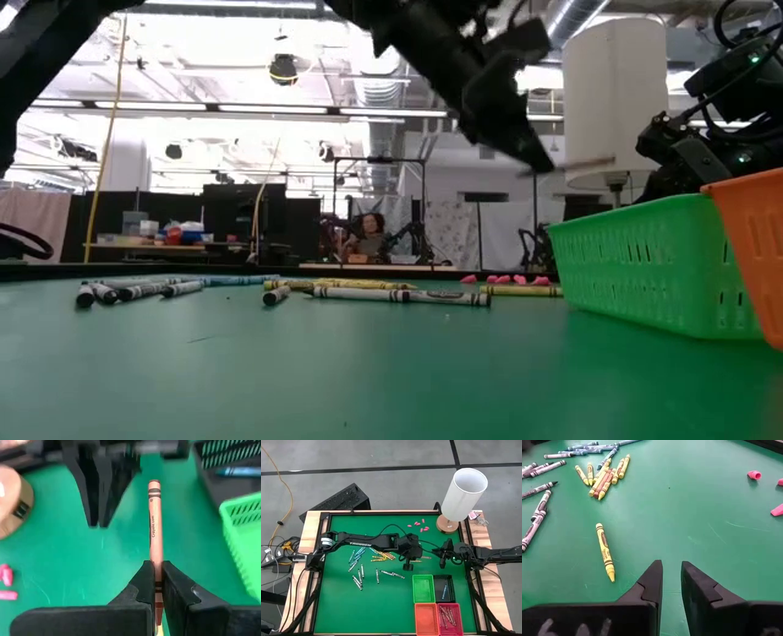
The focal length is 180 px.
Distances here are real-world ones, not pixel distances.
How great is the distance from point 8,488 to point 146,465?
0.803 feet

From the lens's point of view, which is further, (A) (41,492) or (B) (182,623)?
(A) (41,492)

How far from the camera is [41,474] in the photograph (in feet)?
1.200

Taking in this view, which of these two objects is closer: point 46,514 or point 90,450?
point 90,450

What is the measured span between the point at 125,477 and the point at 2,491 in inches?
9.54

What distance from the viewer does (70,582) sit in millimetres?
265

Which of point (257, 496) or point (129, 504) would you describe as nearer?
point (257, 496)

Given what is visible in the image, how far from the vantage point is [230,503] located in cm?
19.1

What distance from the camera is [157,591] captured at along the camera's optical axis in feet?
0.303

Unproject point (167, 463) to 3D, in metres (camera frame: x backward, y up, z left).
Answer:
(-0.306, 0.132, -0.066)

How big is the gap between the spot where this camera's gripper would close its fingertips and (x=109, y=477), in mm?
117

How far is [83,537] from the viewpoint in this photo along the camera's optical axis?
28.9 cm

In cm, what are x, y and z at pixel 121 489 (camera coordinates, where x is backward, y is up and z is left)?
(-20.5, 5.6, 1.0)

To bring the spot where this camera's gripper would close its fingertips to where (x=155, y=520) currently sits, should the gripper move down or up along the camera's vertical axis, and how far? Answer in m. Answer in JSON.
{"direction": "up", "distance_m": 0.031}

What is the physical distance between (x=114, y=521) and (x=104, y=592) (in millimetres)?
110

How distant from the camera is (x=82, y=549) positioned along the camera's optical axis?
0.924 ft

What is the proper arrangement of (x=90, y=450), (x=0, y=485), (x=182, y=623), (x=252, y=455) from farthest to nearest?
(x=0, y=485) → (x=252, y=455) → (x=90, y=450) → (x=182, y=623)

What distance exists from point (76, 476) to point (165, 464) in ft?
0.566

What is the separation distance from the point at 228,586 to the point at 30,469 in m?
0.415

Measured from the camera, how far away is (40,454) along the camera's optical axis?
0.704ft

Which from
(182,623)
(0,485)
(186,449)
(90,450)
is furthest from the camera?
(0,485)

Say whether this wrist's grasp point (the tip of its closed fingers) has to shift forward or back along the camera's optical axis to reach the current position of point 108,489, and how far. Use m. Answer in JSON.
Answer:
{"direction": "forward", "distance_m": 0.078}

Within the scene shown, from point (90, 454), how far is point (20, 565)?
219 millimetres

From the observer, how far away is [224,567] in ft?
0.726

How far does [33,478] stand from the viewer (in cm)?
36.7

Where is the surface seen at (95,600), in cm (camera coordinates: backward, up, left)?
(-24.9, -8.7, 5.0)

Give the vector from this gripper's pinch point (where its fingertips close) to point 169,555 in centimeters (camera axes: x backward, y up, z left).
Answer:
(-13.6, -0.5, -3.8)
